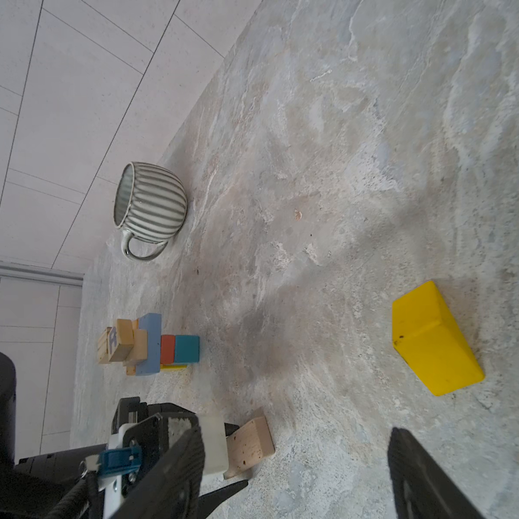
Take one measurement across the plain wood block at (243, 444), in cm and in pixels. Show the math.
Real size ≈ 3.1 cm
Opposite edges: (235, 432), (255, 464)
Apparent size = √((255 − 235)² + (464 − 432)²) = 38 px
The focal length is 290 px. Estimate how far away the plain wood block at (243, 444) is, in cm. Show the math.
Distance from the camera = focal length × real size ÷ apparent size = 290 × 3.1 ÷ 38 = 23.7 cm
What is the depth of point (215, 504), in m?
0.222
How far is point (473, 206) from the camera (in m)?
0.170
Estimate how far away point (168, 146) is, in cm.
52.5
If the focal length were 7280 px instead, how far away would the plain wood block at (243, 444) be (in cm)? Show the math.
Distance from the camera = focal length × real size ÷ apparent size = 7280 × 3.1 ÷ 38 = 593.9 cm
